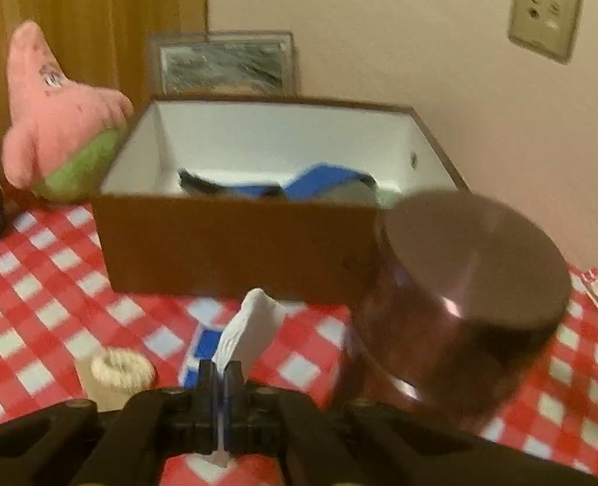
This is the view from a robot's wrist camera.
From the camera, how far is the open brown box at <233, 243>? 0.367 m.
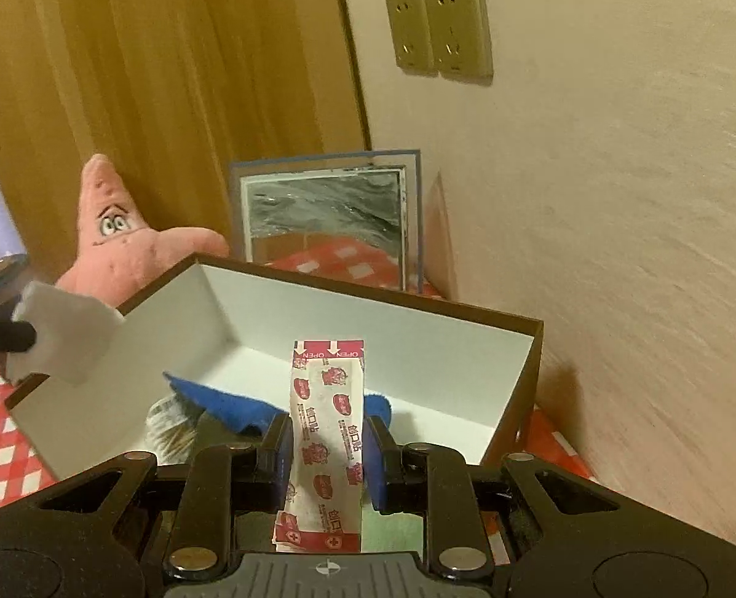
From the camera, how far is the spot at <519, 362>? 0.295 m.
